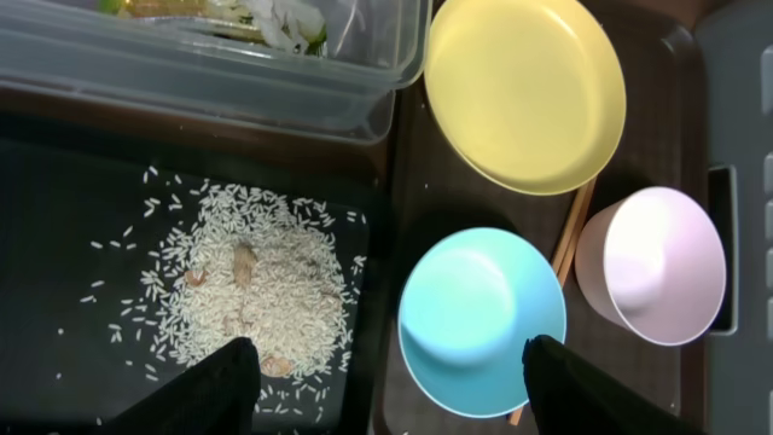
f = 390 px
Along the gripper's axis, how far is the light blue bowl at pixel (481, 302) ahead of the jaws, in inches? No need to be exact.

Approximately 7 in

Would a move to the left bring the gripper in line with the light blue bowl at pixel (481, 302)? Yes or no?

No

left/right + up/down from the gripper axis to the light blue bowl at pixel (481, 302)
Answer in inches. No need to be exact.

3 in right and 5 in down

